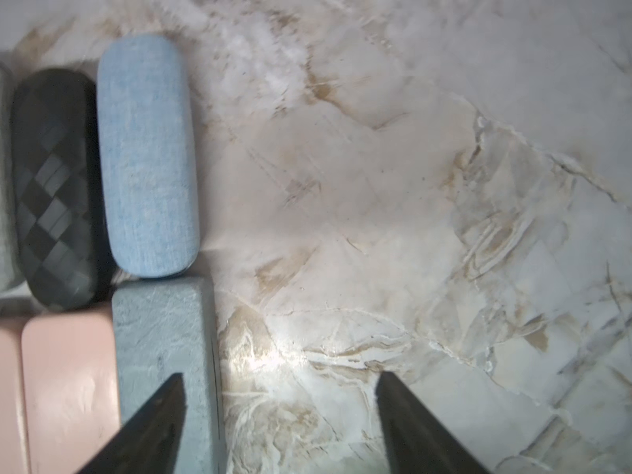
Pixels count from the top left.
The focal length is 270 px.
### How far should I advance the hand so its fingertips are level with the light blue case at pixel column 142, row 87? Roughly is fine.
~14cm

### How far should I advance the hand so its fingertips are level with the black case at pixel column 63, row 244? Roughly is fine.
~9cm

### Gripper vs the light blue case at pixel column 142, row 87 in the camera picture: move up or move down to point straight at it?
up

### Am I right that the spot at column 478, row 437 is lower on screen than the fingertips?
yes

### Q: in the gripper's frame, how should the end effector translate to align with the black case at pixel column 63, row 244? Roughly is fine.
15cm to the left and 0cm up

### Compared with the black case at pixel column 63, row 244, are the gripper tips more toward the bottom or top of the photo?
bottom

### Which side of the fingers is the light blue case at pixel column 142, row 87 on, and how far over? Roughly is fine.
10cm to the left

